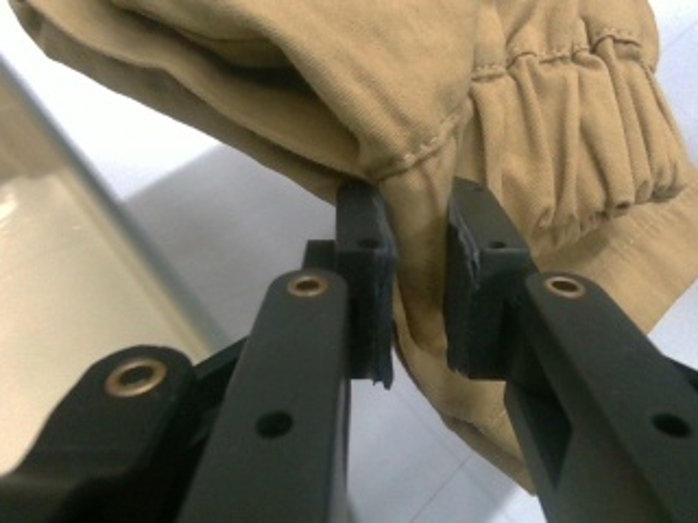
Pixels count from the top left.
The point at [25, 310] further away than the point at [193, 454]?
yes
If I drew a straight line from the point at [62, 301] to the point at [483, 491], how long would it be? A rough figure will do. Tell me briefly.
Looks like 0.21 metres.
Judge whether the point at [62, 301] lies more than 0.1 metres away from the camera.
yes
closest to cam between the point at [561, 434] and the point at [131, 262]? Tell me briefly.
The point at [561, 434] is closest.
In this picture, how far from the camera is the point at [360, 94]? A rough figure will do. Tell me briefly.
Roughly 0.09 metres from the viewpoint.
